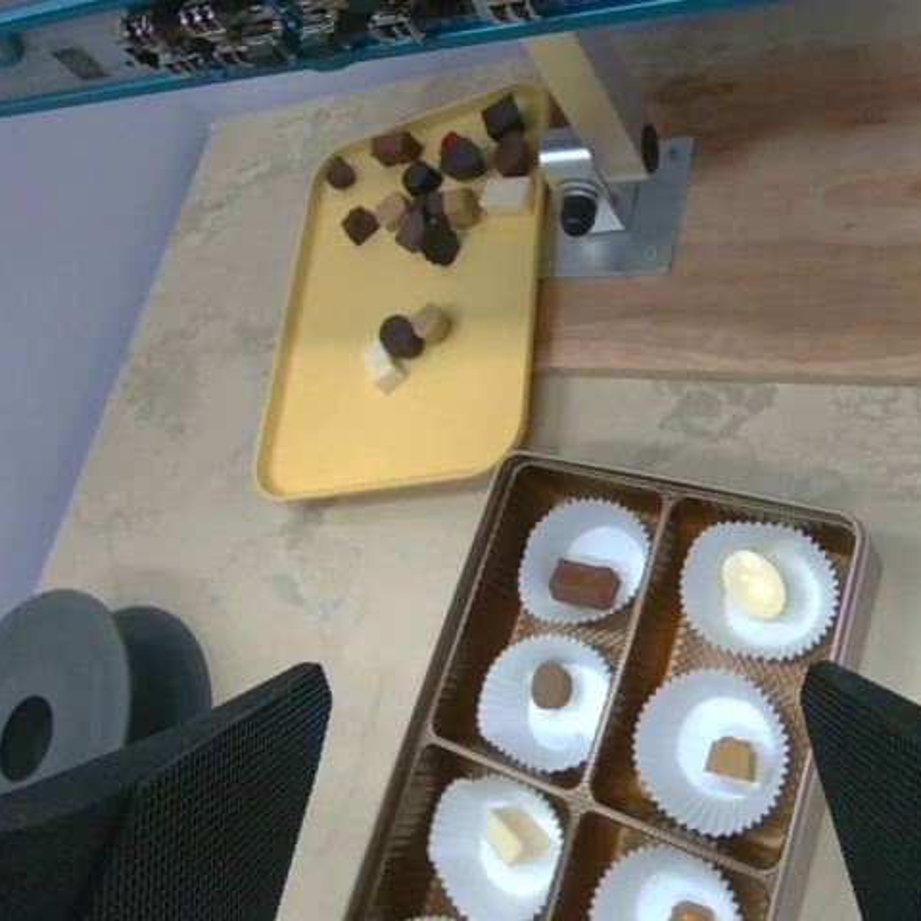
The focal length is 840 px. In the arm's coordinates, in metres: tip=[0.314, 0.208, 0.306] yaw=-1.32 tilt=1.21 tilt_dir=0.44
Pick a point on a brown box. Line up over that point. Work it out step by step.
Brown box: at (651, 647)
Going straight down, the gripper lands at: (852, 778)
Gap right in the picture ≈ -0.085 m
Gap up in the picture ≈ 0.065 m
Picture right, in the arm's axes = (cos(yaw), sin(yaw)) = (cos(-1.32), sin(-1.32)) = (0.248, -0.969)
Picture up, in the arm's axes = (-sin(yaw), cos(yaw)) = (0.969, 0.248)
Move = gap right * picture right + gap up * picture up = -0.085 * (0.248, -0.969) + 0.065 * (0.969, 0.248) = (0.042, 0.098) m
Goal = tip + move = (0.314, 0.208) + (0.042, 0.098) = (0.356, 0.306) m
Length of the move = sqrt(0.042^2 + 0.098^2) = 0.107 m
Lined up before moving (within 0.02 m)? 0.107 >= 0.02, so no
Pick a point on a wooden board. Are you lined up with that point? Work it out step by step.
Wooden board: at (816, 286)
Going straight down, the gripper lands at: (852, 778)
Gap right in the picture ≈ 0.021 m (measured parallel to the ground, though from here the point appears left of the landing spot)
Gap up in the picture ≈ 0.257 m
Picture right, in the arm's axes = (cos(yaw), sin(yaw)) = (cos(-1.32), sin(-1.32)) = (0.248, -0.969)
Picture up, in the arm's axes = (-sin(yaw), cos(yaw)) = (0.969, 0.248)
Move = gap right * picture right + gap up * picture up = 0.021 * (0.248, -0.969) + 0.257 * (0.969, 0.248) = (0.254, 0.043) m
Goal = tip + move = (0.314, 0.208) + (0.254, 0.043) = (0.568, 0.251) m
Length of the move = sqrt(0.254^2 + 0.043^2) = 0.258 m
Lined up (within 0.02 m)? 0.258 >= 0.02, so no
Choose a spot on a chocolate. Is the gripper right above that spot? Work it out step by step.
Chocolate: at (584, 586)
Going straight down, the gripper lands at: (852, 778)
Gap right in the picture ≈ -0.123 m
Gap up in the picture ≈ 0.104 m
Picture right, in the arm's axes = (cos(yaw), sin(yaw)) = (cos(-1.32), sin(-1.32)) = (0.248, -0.969)
Picture up, in the arm's axes = (-sin(yaw), cos(yaw)) = (0.969, 0.248)
Move = gap right * picture right + gap up * picture up = -0.123 * (0.248, -0.969) + 0.104 * (0.969, 0.248) = (0.070, 0.145) m
Goal = tip + move = (0.314, 0.208) + (0.070, 0.145) = (0.384, 0.353) m
Length of the move = sqrt(0.070^2 + 0.145^2) = 0.161 m
Lined up (within 0.02 m)? 0.161 >= 0.02, so no
